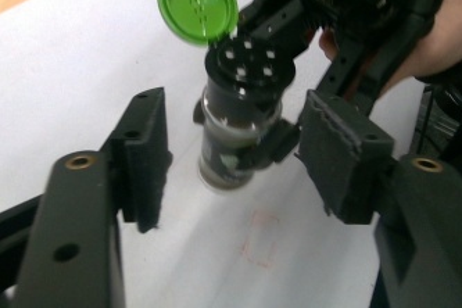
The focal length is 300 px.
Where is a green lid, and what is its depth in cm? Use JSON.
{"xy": [197, 0], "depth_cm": 14.8}
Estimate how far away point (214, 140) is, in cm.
16.0
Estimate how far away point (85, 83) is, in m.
0.32
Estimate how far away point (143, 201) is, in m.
0.09
